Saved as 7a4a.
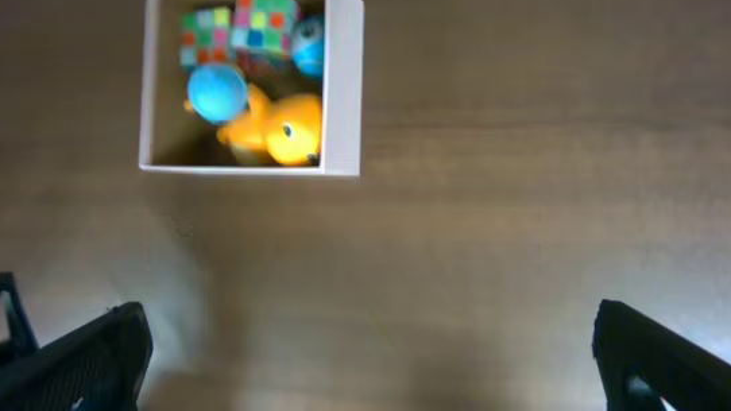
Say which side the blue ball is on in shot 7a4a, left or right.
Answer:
Left.
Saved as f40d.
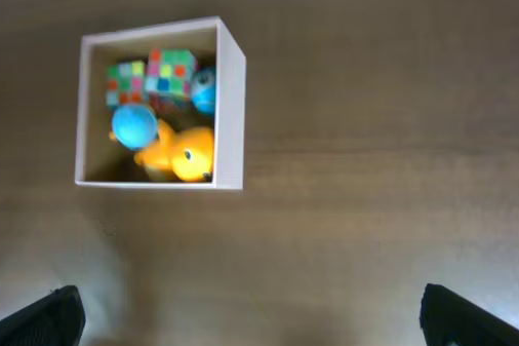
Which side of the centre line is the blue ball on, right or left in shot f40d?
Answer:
Left.
